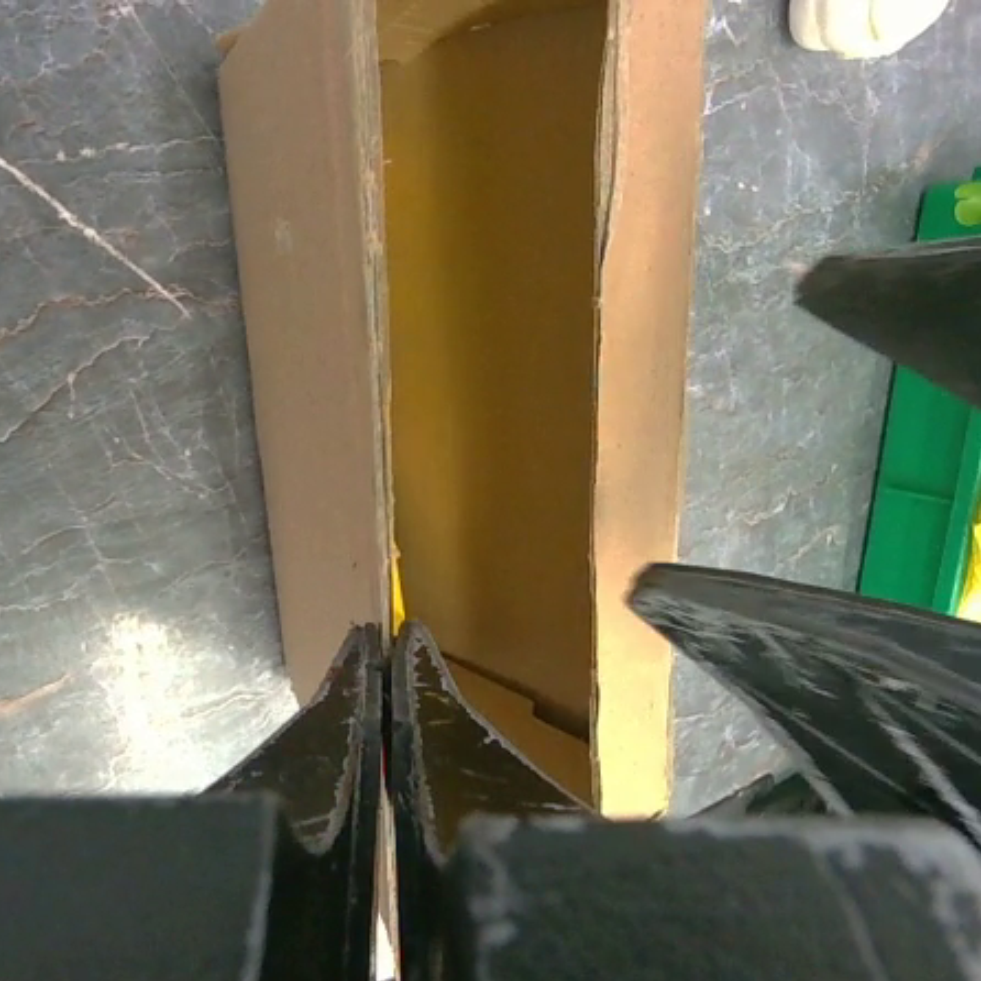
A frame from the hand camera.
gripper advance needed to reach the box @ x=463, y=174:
123mm
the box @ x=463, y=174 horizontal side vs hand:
right
